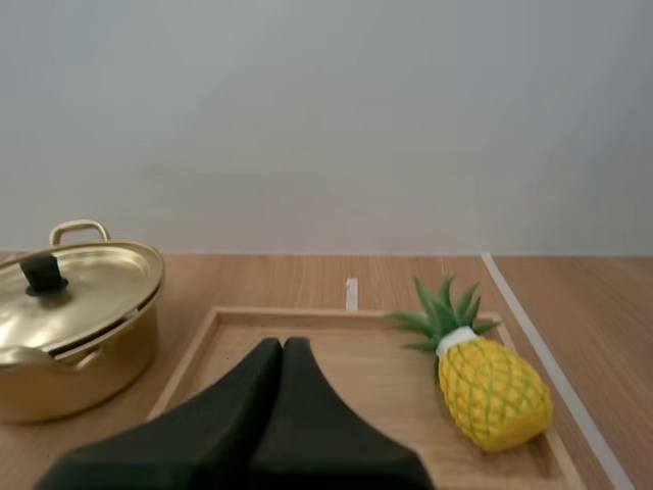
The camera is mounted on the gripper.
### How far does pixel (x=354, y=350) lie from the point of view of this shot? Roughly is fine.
37 cm

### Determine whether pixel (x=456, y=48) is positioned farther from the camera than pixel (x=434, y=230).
no

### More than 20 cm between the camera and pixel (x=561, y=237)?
yes

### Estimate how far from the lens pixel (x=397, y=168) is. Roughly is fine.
44 cm

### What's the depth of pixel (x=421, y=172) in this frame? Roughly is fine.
44 cm

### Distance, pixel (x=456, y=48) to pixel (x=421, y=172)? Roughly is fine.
13 cm

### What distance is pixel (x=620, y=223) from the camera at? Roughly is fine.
46 cm

